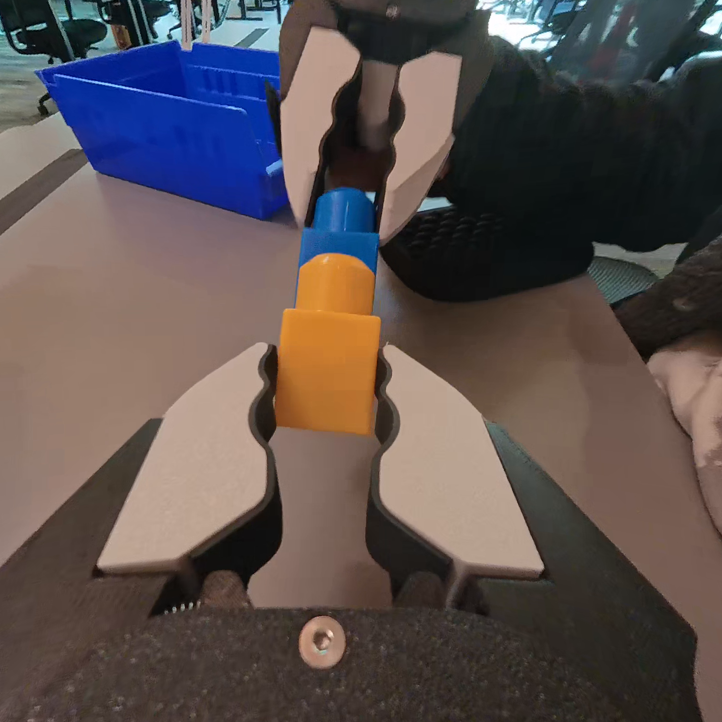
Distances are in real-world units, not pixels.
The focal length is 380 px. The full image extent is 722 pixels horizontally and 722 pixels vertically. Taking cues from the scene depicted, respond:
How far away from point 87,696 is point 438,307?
30.6 cm

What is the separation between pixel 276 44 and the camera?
1159mm

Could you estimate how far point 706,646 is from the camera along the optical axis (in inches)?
6.71

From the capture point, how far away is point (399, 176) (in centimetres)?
16.7

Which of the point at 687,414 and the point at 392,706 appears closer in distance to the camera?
the point at 392,706

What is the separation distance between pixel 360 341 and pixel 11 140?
2.366ft

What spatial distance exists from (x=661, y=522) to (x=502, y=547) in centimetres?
19.9

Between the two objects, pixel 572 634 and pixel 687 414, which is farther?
pixel 687 414

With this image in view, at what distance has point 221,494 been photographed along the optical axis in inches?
2.75

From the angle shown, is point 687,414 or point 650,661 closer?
point 650,661

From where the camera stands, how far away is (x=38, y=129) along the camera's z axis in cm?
56.8

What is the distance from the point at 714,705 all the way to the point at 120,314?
39.4 cm

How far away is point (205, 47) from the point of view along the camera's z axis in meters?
0.51

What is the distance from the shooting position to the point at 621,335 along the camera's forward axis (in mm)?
308

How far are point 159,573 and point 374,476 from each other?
41 mm

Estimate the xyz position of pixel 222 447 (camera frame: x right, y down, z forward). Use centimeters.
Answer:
(-3.0, 1.9, 8.1)

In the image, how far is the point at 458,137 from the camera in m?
0.28

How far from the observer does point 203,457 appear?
0.255 ft

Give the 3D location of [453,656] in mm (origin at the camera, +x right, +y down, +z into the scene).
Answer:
(11, 37, 47)

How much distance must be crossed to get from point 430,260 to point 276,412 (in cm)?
24.7

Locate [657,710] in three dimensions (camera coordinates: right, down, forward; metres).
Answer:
(0.036, 0.043, 0.048)
